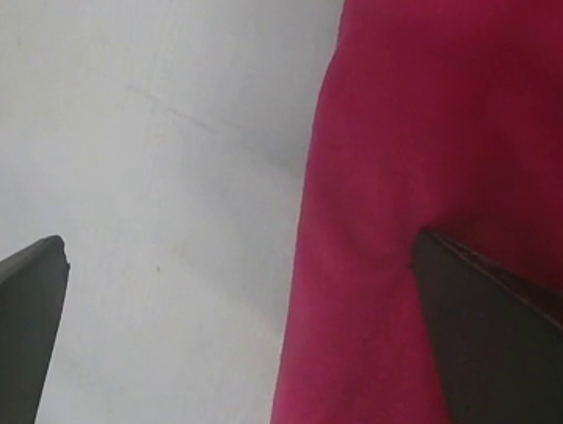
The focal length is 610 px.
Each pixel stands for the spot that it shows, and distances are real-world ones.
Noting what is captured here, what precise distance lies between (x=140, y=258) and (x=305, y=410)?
0.087 m

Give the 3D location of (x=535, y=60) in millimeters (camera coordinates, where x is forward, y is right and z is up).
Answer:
(125, 51, 31)

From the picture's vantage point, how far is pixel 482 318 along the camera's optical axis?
11.2 cm

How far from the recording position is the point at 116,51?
0.209 meters

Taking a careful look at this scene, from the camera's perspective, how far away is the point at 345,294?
15.6cm

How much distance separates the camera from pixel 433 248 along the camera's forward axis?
0.454 ft

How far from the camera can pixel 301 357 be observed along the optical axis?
0.543 ft

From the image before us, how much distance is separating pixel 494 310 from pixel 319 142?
2.51 inches

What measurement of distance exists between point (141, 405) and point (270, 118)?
0.424 feet

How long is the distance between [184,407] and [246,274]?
2.52 inches

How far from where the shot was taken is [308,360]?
165mm

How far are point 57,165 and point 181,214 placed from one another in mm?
69

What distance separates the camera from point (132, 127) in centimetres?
21.2

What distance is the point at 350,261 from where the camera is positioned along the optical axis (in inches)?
6.03

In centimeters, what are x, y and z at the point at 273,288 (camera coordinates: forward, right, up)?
(19.0, -0.3, -2.3)

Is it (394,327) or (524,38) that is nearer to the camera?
(524,38)

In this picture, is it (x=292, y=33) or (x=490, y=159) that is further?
(x=292, y=33)

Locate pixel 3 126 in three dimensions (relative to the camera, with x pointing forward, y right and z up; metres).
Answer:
(0.259, -0.122, 0.037)

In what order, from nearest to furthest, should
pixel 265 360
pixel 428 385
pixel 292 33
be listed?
pixel 428 385 → pixel 292 33 → pixel 265 360

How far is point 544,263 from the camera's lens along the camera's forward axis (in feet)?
0.436

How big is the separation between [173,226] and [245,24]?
2.90 inches

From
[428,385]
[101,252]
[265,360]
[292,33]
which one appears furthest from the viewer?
[101,252]

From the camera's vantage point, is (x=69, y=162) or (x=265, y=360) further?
(x=69, y=162)
